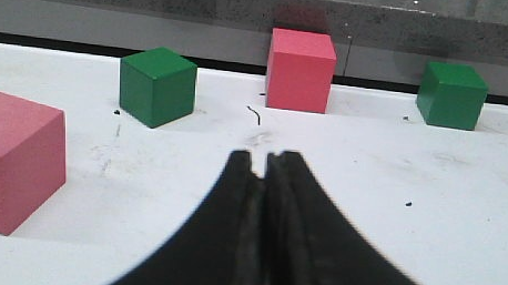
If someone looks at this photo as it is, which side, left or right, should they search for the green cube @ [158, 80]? left
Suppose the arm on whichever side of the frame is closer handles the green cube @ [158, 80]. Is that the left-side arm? yes
